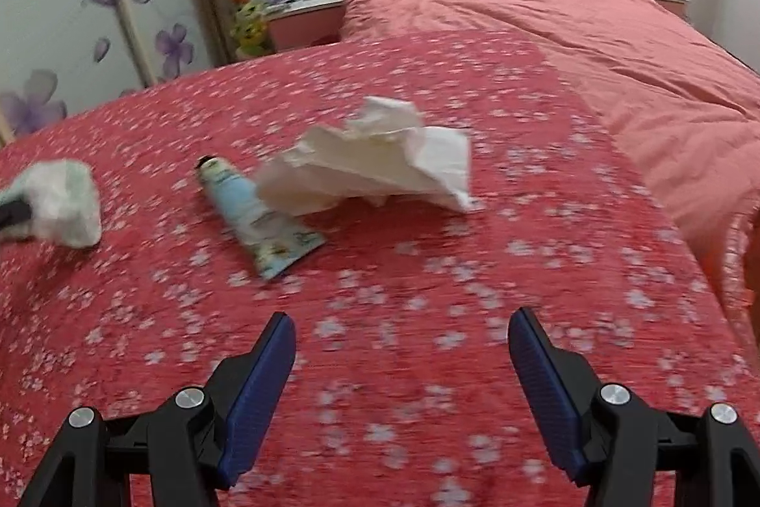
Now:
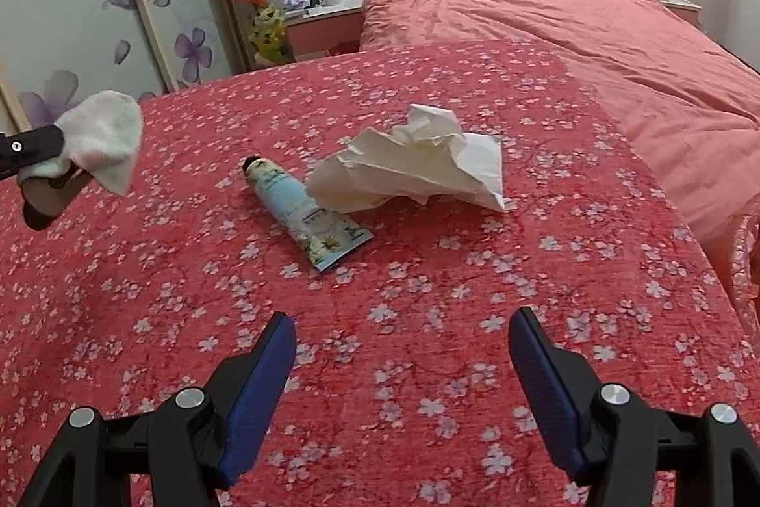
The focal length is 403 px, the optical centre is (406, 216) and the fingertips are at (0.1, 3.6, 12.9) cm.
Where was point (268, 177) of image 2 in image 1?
[219, 178]
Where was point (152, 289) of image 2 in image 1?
[104, 298]
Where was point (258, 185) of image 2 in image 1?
[209, 187]
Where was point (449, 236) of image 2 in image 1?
[407, 241]
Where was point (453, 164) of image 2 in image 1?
[406, 160]
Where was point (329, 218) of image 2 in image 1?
[279, 221]
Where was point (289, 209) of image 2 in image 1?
[238, 213]
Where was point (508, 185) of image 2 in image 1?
[476, 183]
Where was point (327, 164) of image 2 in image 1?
[275, 162]
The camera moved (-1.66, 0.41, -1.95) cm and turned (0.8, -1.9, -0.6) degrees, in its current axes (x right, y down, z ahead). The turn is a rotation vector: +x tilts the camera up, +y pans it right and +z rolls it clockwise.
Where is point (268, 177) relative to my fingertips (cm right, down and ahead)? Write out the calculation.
Same point in image 1: (219, 178)
Lens distortion: too large to triangulate
Depth ~ 25.1 cm
Right of the camera ~ -9.0 cm
Down from the camera ~ -2.6 cm
Offset = (right, down, depth) - fingertips = (-9.0, -2.6, 25.1) - (0.1, 3.6, 12.9) = (-9.1, -6.2, 12.2) cm
Between the fingers? no
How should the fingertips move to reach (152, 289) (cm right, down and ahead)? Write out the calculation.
Same point in image 1: (104, 298)
Lens distortion: too large to triangulate
Depth ~ 21.6 cm
Right of the camera ~ -16.1 cm
Down from the camera ~ 4.7 cm
Offset = (right, down, depth) - fingertips = (-16.1, 4.7, 21.6) - (0.1, 3.6, 12.9) = (-16.2, 1.1, 8.7) cm
Between the fingers? no
